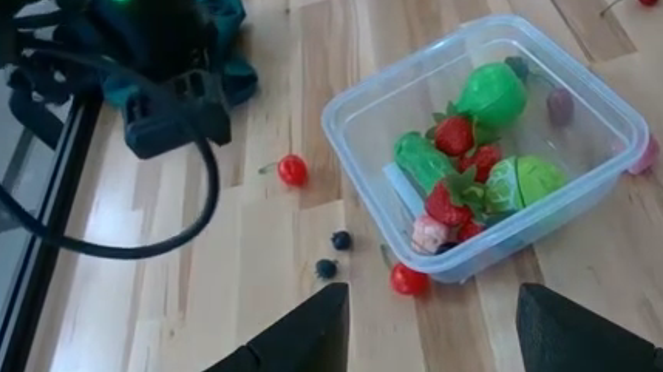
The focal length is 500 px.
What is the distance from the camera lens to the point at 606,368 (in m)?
0.065

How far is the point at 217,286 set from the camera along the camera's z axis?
1.313 feet

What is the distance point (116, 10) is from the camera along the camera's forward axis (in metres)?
0.312

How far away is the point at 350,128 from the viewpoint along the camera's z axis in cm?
38.8

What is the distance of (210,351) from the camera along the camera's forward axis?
36.9 centimetres

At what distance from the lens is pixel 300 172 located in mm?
425

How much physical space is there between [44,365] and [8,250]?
1.691m

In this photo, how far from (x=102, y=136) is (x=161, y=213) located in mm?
152

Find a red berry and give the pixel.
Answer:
(407, 280)

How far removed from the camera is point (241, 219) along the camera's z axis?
1.416 ft

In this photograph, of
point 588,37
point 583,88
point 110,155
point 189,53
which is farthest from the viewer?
point 110,155

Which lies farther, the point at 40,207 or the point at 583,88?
the point at 40,207

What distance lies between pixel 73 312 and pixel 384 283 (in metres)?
0.266

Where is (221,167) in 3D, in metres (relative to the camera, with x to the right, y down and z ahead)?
(-0.098, -0.016, 0.477)

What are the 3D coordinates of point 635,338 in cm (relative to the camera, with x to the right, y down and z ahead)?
(4.8, 2.4, 7.1)

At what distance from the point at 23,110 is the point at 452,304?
1.729 feet

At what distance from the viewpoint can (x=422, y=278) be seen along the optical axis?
328 mm
